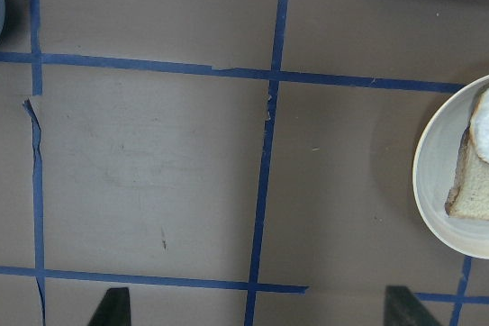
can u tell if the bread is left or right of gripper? Right.
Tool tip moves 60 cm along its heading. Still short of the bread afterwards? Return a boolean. False
